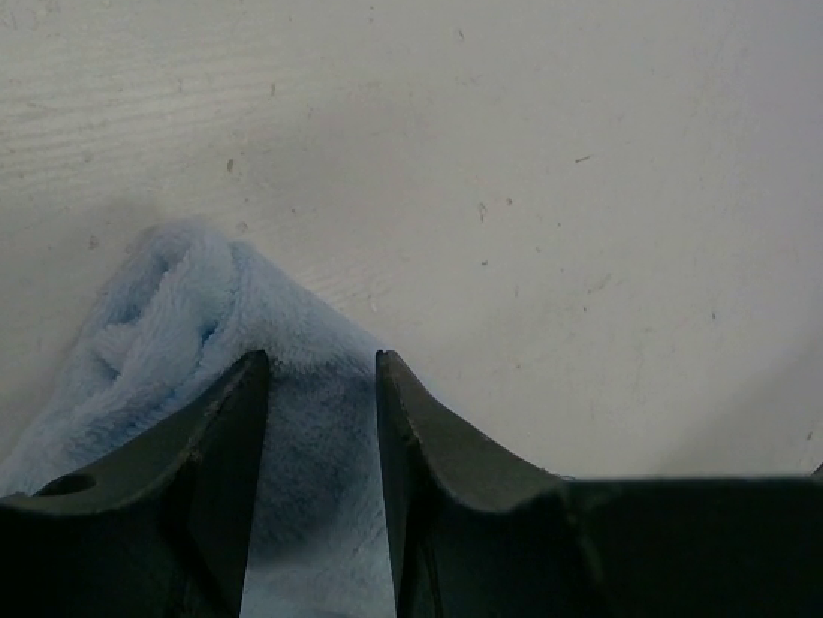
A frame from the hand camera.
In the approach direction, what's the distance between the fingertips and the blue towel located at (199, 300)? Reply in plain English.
The forward distance from the fingertips along the gripper's pointing direction to the blue towel located at (199, 300) is 0.005 m.
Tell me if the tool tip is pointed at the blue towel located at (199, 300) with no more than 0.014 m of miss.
no
